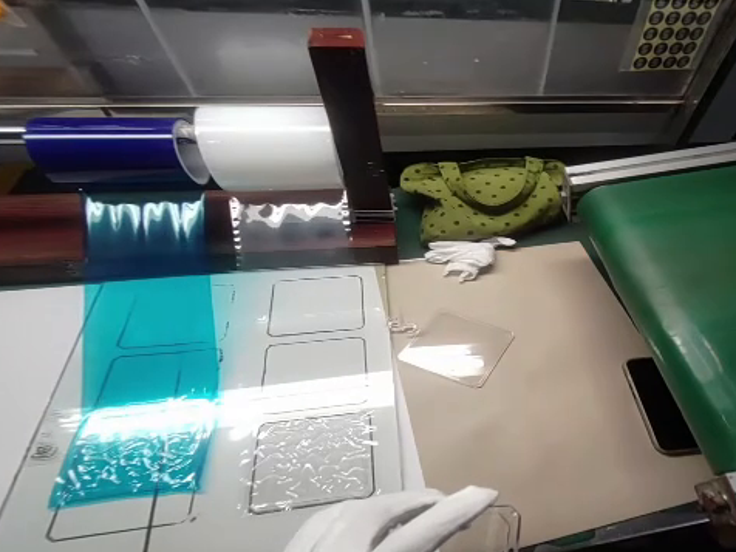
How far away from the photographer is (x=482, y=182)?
74.6 centimetres

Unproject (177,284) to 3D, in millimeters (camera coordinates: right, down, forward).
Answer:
(-205, 17, 630)

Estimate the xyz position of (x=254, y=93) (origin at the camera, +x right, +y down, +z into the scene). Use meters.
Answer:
(-0.127, -0.293, 0.681)

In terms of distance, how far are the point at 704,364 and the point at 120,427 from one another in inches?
22.99

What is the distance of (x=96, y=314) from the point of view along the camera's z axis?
0.65 m

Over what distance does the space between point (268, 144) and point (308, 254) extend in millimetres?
159

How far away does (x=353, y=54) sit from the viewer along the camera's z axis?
495mm

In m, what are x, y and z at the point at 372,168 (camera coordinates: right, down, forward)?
(0.011, -0.174, 0.629)

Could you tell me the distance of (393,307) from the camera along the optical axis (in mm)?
651

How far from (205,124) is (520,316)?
17.65 inches

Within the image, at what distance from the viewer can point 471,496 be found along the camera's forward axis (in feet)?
0.63

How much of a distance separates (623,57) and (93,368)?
810mm

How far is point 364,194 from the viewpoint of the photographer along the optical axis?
648 mm

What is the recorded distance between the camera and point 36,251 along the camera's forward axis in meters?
0.73

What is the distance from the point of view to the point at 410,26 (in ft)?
1.93

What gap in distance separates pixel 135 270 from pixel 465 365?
411 millimetres

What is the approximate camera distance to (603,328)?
0.58 metres

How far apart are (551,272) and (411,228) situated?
9.04 inches
